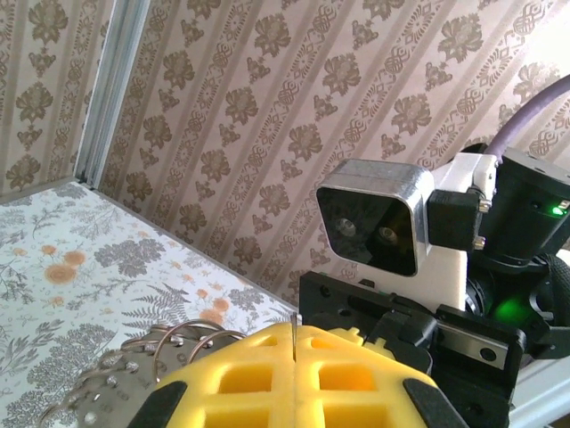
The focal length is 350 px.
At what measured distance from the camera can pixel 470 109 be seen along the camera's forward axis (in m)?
0.582

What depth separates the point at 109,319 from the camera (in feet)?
1.617

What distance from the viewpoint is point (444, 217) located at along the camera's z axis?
12.9 centimetres

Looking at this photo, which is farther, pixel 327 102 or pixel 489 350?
pixel 327 102

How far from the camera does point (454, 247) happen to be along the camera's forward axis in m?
0.135

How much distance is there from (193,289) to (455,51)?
0.599m

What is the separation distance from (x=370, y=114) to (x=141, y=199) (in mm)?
531

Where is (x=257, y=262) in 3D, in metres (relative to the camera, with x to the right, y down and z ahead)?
(-0.067, 0.107, 0.775)

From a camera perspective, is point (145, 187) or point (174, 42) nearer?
point (174, 42)

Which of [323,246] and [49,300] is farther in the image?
[323,246]

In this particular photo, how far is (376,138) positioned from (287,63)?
0.209 m

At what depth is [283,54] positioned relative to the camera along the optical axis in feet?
2.023

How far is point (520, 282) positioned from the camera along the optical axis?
0.726 ft

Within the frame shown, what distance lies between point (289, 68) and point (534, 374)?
0.576 m

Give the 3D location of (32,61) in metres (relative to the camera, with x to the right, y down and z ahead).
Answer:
(-0.397, -0.237, 0.534)

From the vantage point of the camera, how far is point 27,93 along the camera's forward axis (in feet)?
1.820

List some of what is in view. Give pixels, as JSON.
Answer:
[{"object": "keyring", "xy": [183, 343]}]

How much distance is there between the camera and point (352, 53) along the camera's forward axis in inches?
23.33
